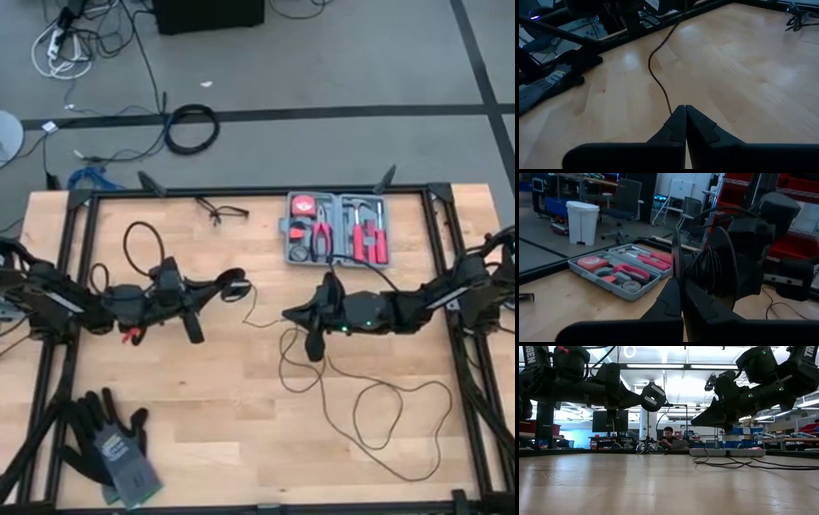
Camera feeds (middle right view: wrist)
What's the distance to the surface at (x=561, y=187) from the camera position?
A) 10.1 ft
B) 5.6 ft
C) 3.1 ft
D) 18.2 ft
A) 10.1 ft
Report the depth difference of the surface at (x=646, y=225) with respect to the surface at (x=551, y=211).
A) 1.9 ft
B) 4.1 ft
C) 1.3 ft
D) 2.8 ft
B) 4.1 ft
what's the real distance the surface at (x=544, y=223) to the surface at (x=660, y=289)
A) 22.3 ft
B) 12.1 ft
B) 12.1 ft
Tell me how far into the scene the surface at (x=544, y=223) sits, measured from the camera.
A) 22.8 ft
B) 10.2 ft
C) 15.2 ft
B) 10.2 ft
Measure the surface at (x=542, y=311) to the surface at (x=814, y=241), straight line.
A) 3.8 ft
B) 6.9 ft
B) 6.9 ft
